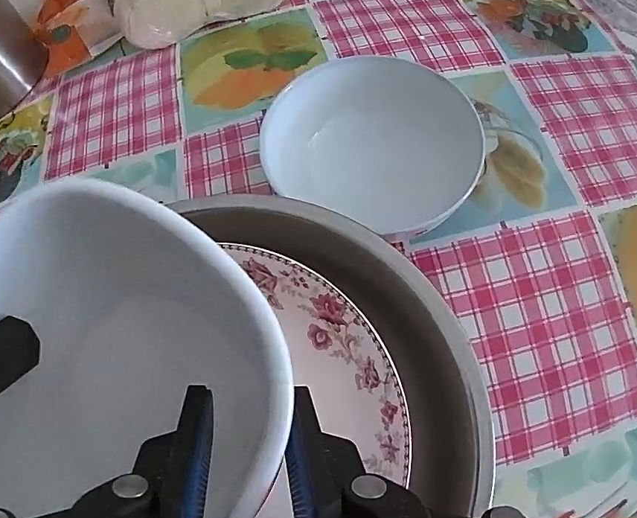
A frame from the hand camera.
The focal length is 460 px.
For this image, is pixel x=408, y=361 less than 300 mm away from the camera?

Yes.

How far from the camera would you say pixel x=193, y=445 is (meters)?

0.086 m.

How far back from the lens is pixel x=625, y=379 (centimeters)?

20.6 cm.

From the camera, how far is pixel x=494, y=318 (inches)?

9.1 in.

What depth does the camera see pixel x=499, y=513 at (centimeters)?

6.9 cm.

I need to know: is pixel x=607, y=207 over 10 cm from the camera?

Yes.

